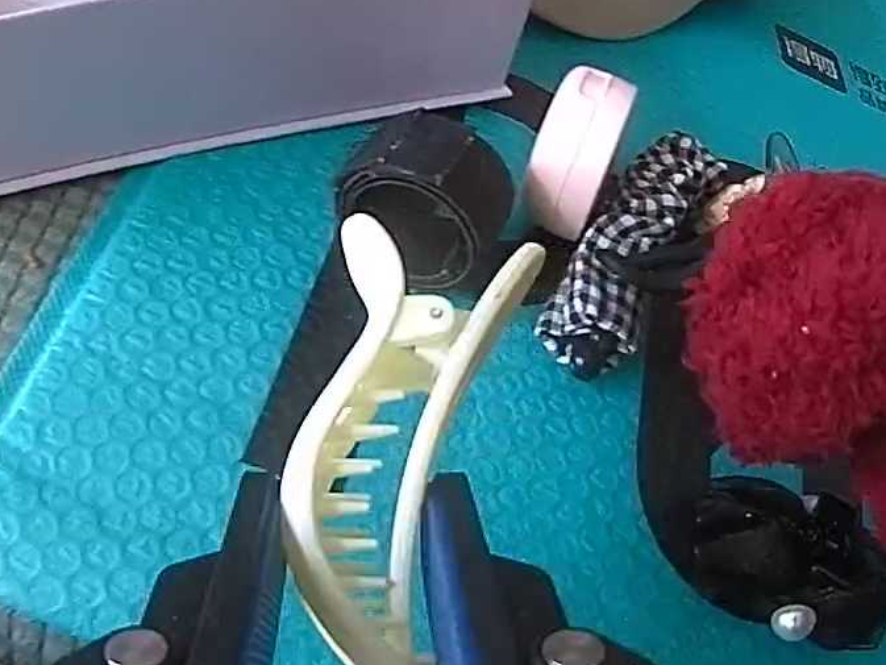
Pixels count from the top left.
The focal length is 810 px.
Question: I need the black clip at the pink round case located at column 583, row 132. Do I move it left or right in the picture?
[A] right
[B] left
Answer: B

Question: What horizontal direction, left or right, takes the teal bubble mailer to the checked scrunchie in this picture?
[A] left
[B] right
Answer: B

Question: Is the pink round case located at column 583, row 132 more than 1 centimetre wide?
[A] Yes
[B] No
Answer: A

Question: Which direction in the image, down or up, should the teal bubble mailer be moved toward the pink round case located at column 583, row 132?
[A] up
[B] down
Answer: A

